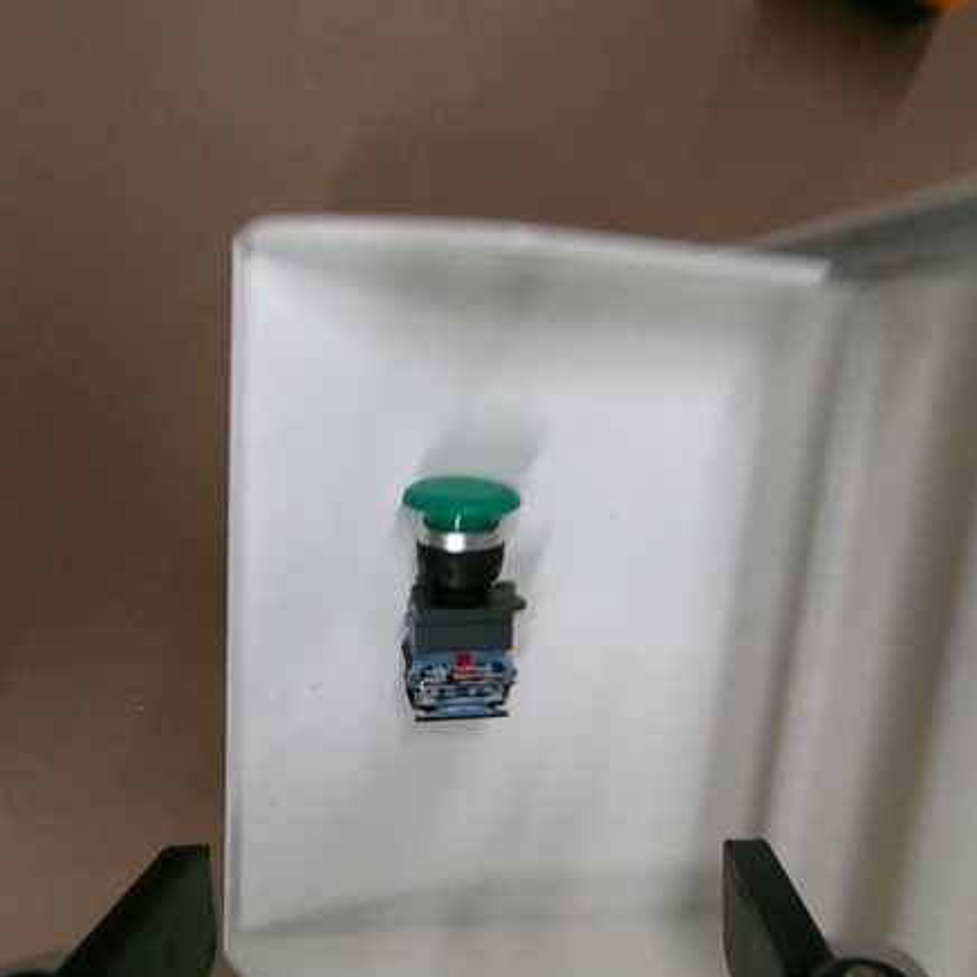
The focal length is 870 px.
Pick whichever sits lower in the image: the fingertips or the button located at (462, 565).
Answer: The fingertips.
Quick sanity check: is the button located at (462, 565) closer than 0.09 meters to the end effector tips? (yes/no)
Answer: No.
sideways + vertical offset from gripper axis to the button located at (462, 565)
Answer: 0.008 meters left / 0.038 meters up.
